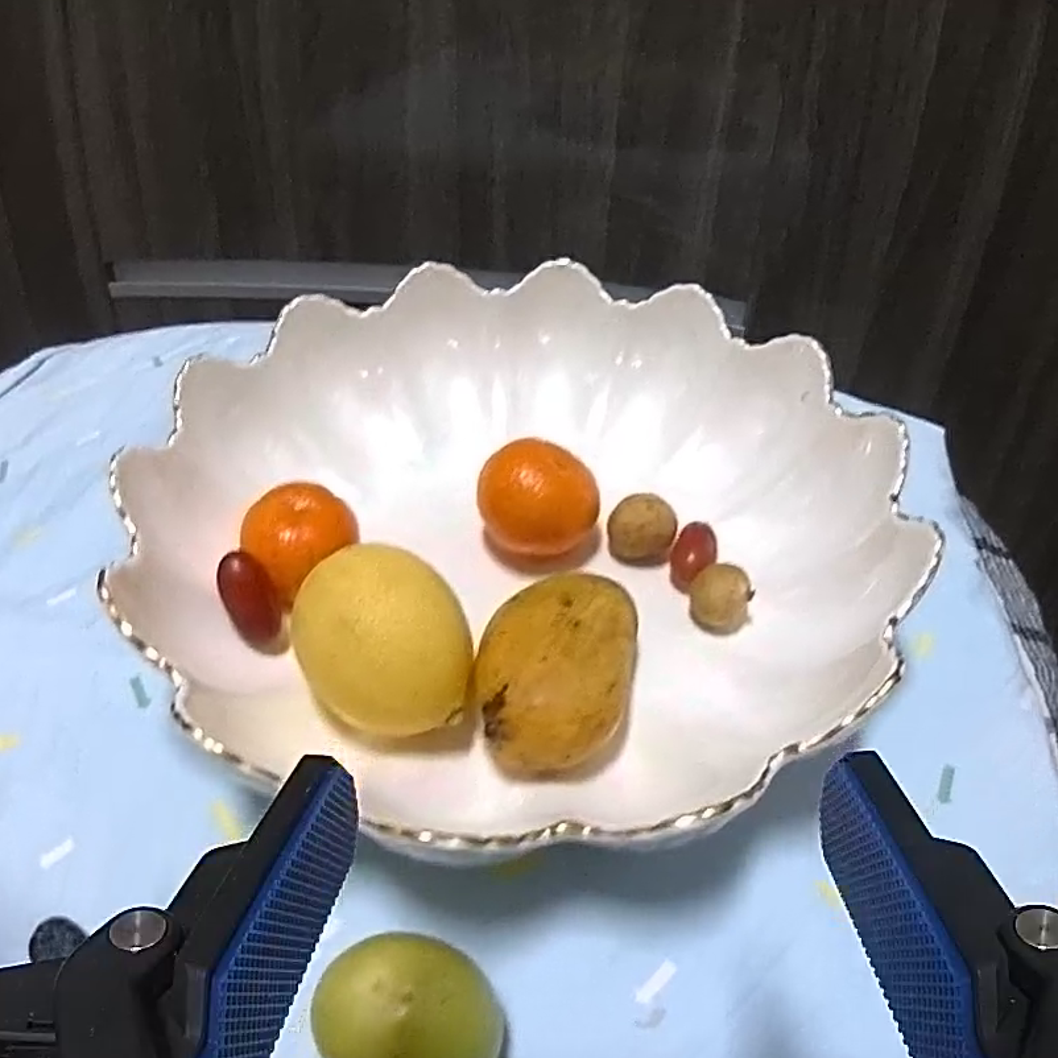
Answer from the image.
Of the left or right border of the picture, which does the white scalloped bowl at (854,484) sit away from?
left
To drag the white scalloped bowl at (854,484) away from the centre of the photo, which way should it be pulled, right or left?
right
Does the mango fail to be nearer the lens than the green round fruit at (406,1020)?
yes
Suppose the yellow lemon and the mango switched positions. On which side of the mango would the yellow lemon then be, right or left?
right
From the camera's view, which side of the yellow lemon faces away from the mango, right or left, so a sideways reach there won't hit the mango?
left
